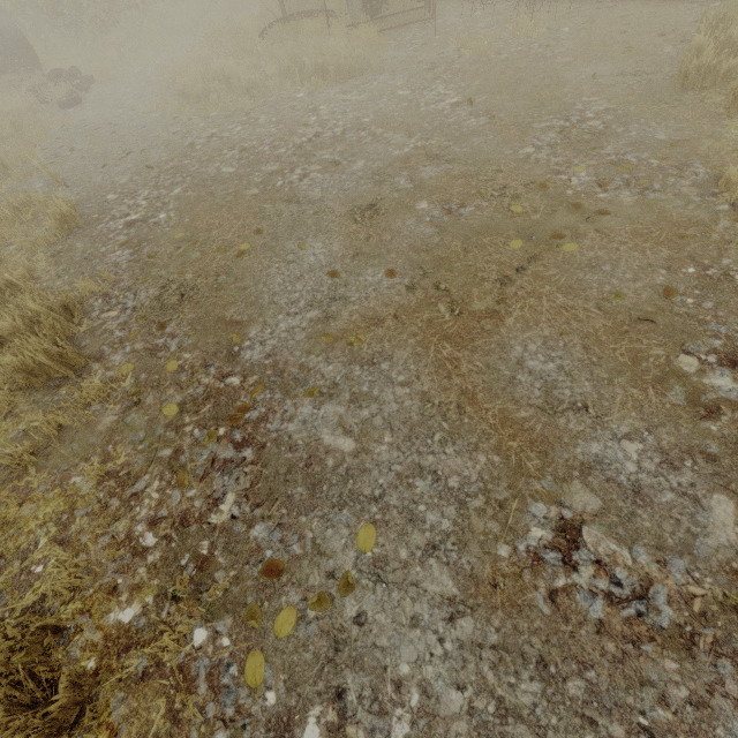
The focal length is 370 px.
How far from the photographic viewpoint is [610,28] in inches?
251

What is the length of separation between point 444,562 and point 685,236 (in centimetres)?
326

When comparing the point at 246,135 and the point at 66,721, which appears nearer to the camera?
the point at 66,721

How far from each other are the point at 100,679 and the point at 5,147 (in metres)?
11.2

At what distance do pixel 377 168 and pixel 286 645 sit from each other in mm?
4924

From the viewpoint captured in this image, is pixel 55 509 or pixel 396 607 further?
pixel 55 509

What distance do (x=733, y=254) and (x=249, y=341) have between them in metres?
3.95

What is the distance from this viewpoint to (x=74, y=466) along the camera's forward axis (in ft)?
8.97

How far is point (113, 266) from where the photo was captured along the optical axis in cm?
439

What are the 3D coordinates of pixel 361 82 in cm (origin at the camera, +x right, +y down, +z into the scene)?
(-14, -538, 693)

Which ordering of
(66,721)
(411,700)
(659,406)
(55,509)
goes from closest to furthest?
(411,700), (66,721), (659,406), (55,509)

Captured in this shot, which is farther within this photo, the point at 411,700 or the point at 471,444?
the point at 471,444

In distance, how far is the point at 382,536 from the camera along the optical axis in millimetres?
2076

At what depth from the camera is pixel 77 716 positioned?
1819 millimetres

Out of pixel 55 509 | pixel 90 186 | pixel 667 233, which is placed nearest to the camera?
pixel 55 509

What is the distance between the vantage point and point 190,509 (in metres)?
2.37

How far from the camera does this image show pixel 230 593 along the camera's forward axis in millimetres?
2035

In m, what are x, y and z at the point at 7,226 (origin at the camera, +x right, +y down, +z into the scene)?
(-5.53, -2.18, 5.64)

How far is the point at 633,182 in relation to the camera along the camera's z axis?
3.64 m

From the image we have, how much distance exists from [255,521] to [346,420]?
0.85 m

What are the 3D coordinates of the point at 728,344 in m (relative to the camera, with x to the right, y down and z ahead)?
(2.36, -0.16, 2.42)

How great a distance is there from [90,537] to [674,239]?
4902 mm

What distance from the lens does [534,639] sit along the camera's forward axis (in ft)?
5.57
